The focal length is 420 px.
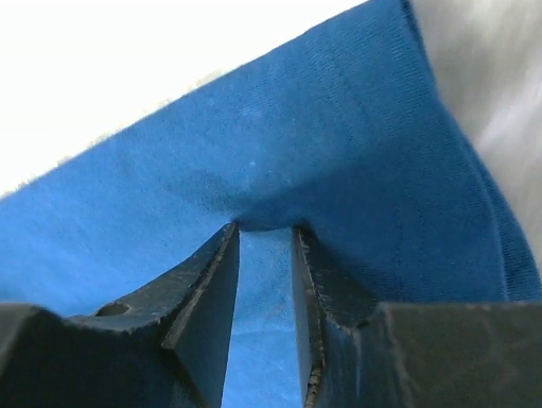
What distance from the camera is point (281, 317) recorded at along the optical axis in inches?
6.81

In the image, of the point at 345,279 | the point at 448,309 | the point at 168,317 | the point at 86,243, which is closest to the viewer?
the point at 448,309

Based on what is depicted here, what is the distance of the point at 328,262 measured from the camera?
105 millimetres

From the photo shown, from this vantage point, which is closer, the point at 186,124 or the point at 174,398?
the point at 174,398

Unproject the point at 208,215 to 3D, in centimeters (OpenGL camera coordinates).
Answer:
(-2.4, -0.4, -15.8)

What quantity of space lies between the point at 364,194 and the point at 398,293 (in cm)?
3.6

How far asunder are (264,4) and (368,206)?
2.62 inches

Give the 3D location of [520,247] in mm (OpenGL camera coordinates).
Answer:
(67, -11, -110)

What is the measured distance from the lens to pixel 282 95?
0.119 m

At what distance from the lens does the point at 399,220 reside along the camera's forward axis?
0.128 m

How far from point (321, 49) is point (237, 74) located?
2.7 cm

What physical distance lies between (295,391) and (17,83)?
0.624 feet

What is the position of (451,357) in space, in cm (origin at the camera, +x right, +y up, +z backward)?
(1.3, -1.1, -3.1)

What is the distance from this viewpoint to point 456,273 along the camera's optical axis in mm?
125

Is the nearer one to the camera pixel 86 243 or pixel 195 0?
pixel 195 0

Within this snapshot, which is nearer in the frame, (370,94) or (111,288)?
(370,94)

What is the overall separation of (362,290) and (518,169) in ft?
0.166

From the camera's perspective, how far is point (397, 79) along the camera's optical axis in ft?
0.333

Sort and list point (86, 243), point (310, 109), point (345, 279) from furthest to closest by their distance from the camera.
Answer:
point (86, 243) → point (310, 109) → point (345, 279)

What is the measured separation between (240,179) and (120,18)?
6.7 centimetres

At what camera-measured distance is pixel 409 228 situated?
0.127 meters

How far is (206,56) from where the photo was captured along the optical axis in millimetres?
128

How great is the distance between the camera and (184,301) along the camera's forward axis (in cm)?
8.2
